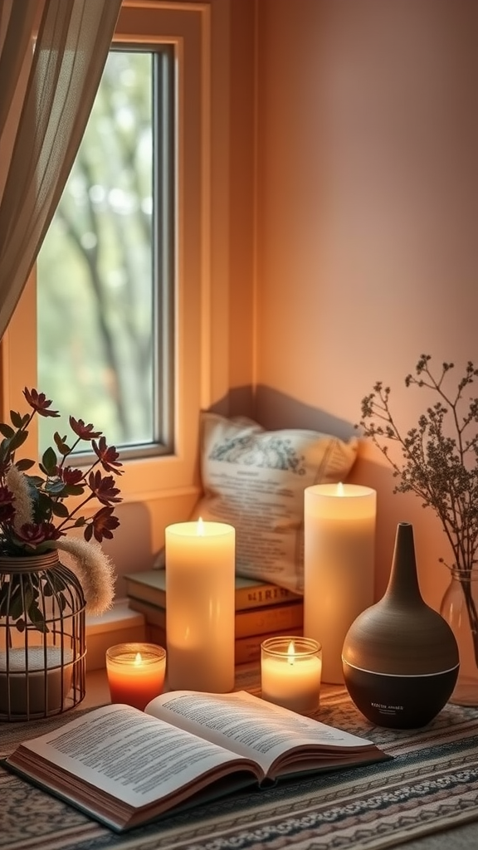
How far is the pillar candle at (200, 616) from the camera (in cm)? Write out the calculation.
Opposite edges: (200, 519), (200, 691)
Physical size ≈ 17.9 cm
Size in pixels = 691 - 519 = 172 px
Focal length ≈ 1960 px
Distance = focal length × physical size / size in pixels = 1960 × 17.9 / 172 = 204.0 cm
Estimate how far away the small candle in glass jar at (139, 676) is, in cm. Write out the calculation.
Opposite edges: (140, 642), (140, 710)
Physical size ≈ 6.8 cm
Size in pixels = 710 - 642 = 68 px
Distance = focal length × physical size / size in pixels = 1960 × 6.8 / 68 = 196.0 cm
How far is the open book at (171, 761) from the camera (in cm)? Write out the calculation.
Opposite edges: (5, 764), (385, 754)
Physical size ≈ 35.0 cm
Size in pixels = √((385 - 5)² + (764 - 754)²) = 380 px
Distance = focal length × physical size / size in pixels = 1960 × 35.0 / 380 = 180.5 cm
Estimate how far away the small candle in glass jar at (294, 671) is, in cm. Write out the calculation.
Opposite edges: (292, 636), (292, 711)
Physical size ≈ 7.5 cm
Size in pixels = 711 - 636 = 75 px
Distance = focal length × physical size / size in pixels = 1960 × 7.5 / 75 = 196.0 cm
